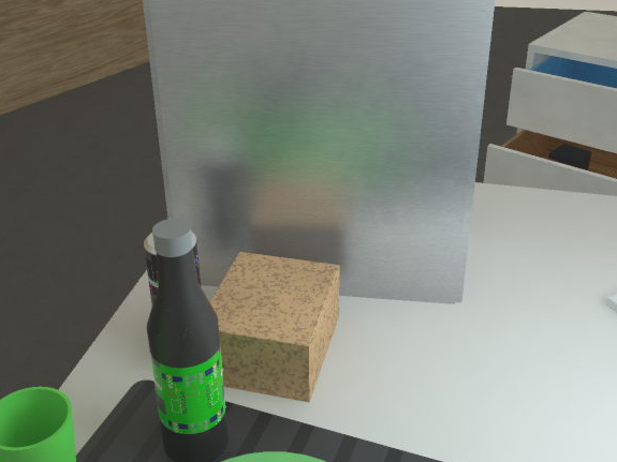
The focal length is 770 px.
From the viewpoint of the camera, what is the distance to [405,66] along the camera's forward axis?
757mm

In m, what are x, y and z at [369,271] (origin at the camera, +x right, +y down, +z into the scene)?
(0.069, 0.046, 0.888)

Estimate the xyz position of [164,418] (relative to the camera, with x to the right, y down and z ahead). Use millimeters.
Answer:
(-125, 164, 674)

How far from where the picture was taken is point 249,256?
85.3 centimetres

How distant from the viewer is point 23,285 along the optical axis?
7.420ft

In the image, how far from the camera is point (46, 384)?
6.244ft

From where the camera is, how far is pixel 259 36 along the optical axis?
0.759 meters

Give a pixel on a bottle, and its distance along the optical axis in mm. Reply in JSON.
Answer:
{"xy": [186, 353], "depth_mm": 626}

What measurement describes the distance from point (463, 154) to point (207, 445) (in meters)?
0.381

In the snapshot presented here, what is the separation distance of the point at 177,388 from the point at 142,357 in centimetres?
18.7

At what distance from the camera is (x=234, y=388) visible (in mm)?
778

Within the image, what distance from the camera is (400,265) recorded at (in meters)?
0.878

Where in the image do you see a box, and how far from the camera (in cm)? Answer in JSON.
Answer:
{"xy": [276, 323], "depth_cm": 75.3}

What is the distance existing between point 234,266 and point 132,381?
16.0 centimetres

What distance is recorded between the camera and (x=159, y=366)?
2.101 feet
